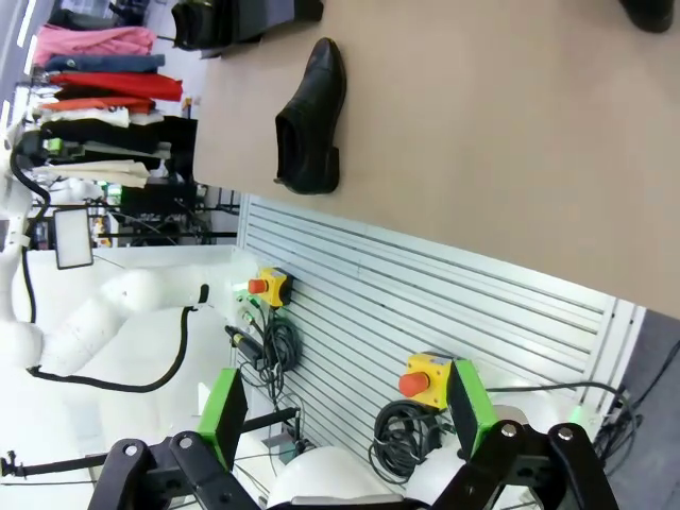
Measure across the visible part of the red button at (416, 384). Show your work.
Real span ≈ 4.8 cm
Endpoints: (398, 386), (428, 383)
Apparent span = √((428 - 398)² + (386 - 383)²) = 30 px
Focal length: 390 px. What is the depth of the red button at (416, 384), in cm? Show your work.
Distance = focal length × real span / apparent span = 390 × 4.8 / 30 = 62.4 cm
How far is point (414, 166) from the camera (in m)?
0.515
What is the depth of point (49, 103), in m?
1.402
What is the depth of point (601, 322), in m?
0.448
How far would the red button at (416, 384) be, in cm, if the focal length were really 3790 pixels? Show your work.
Distance = focal length × real span / apparent span = 3790 × 4.8 / 30 = 606.4 cm
